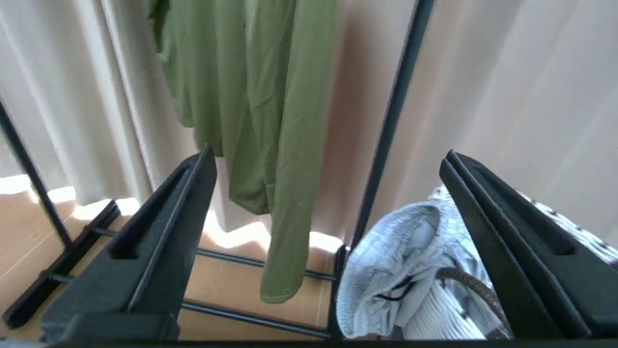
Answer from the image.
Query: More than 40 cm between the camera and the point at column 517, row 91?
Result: yes
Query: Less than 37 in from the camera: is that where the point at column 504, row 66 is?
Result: yes
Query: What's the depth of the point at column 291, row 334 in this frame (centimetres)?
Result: 73.9 cm
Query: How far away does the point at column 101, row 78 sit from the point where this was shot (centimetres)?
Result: 63.9 cm
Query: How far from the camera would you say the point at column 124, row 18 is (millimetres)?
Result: 571 mm
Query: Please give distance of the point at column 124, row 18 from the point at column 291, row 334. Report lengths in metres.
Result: 0.761 m
